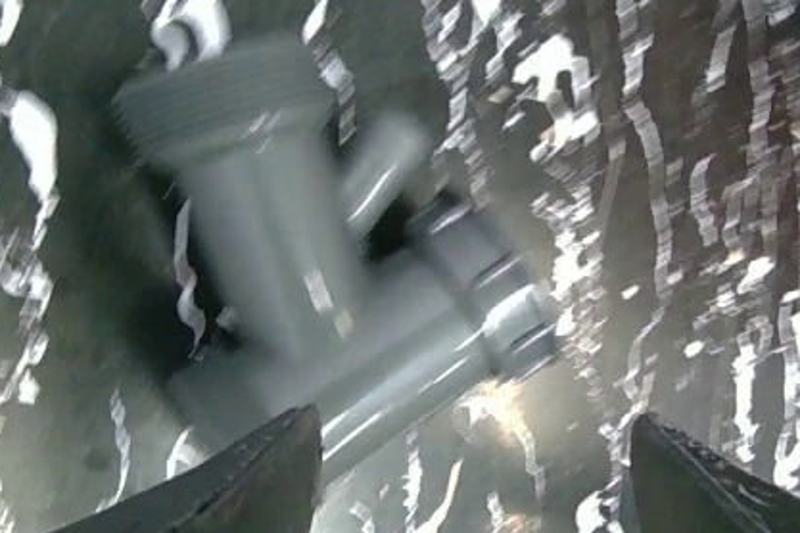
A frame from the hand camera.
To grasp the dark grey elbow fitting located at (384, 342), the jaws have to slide left.
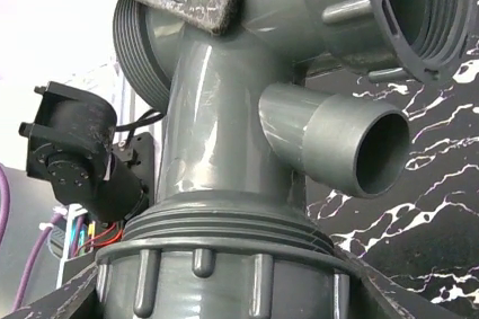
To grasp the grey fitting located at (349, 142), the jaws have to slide right.
